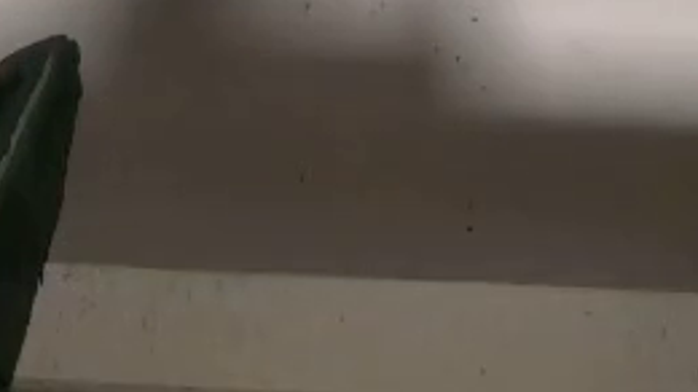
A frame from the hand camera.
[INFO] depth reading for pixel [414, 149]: 295 millimetres
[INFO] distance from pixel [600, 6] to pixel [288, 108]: 115 millimetres
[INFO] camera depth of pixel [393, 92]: 297 millimetres
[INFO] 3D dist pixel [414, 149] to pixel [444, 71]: 29 millimetres
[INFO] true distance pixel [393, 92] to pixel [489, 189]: 46 millimetres
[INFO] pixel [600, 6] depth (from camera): 303 millimetres
